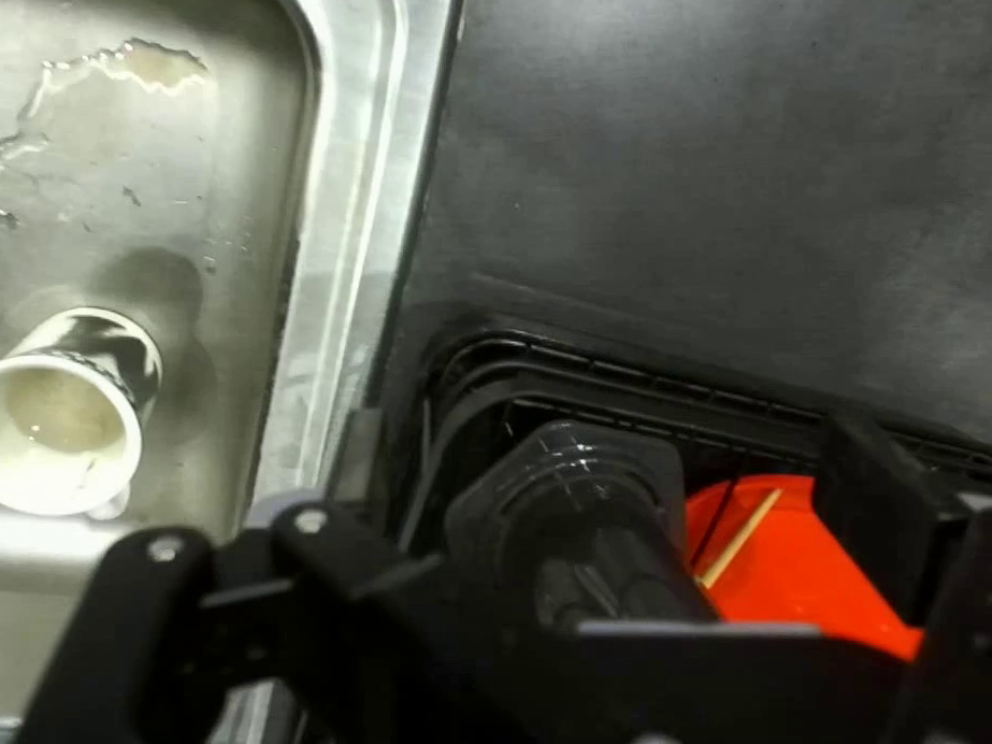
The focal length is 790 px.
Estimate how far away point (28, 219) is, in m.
0.418
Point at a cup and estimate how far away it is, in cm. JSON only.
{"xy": [51, 409], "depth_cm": 40.1}
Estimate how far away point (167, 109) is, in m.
0.405
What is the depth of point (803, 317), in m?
0.365
